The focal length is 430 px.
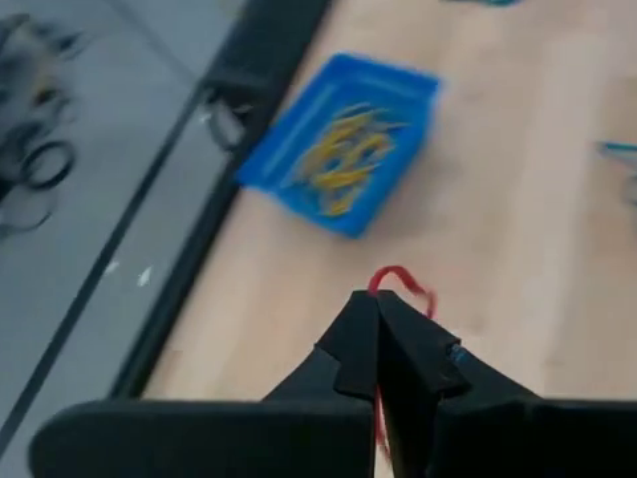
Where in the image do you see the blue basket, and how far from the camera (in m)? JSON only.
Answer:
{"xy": [339, 140], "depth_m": 0.407}

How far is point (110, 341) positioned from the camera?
4.787 feet

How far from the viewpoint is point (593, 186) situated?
31.8 centimetres

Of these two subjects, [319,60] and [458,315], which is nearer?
[458,315]

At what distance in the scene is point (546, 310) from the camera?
292 millimetres

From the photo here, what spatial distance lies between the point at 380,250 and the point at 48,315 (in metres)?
1.661

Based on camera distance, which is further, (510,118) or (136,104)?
(136,104)

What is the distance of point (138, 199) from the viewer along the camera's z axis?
1.720m

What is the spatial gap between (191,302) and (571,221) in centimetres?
32.4

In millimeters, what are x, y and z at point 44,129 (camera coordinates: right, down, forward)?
(-1357, -543, 2175)

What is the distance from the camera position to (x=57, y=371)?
1486 mm

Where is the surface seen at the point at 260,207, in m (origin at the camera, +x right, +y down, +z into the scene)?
(-0.055, -0.030, 0.419)

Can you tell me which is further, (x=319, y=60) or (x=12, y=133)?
(x=12, y=133)

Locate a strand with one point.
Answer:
(381, 425)

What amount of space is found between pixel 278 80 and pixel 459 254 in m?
0.272

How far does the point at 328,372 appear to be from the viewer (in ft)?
0.212

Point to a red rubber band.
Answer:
[401,282]

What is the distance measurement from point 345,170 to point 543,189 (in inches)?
6.50

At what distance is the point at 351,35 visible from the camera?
0.484m

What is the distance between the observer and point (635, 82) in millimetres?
343
